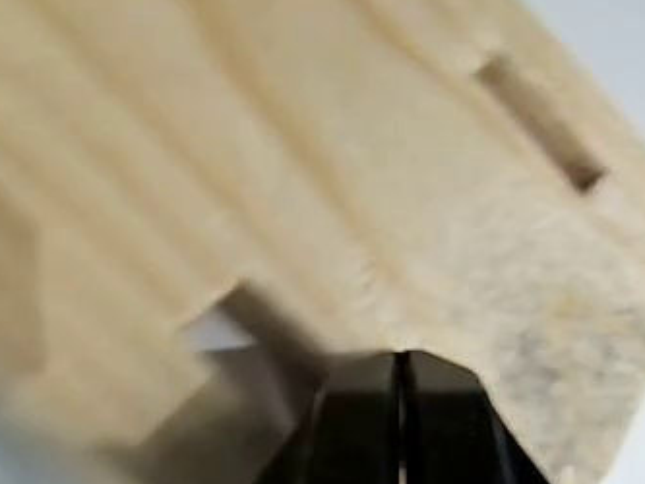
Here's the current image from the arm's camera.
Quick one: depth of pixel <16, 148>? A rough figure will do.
roughly 10 cm
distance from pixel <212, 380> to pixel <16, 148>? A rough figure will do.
roughly 4 cm
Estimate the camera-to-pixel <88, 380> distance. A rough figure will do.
roughly 9 cm
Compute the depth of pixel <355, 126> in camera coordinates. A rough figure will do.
roughly 12 cm
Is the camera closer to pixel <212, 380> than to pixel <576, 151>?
yes
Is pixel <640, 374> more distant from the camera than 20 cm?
no
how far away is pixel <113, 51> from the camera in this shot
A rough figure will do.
roughly 11 cm
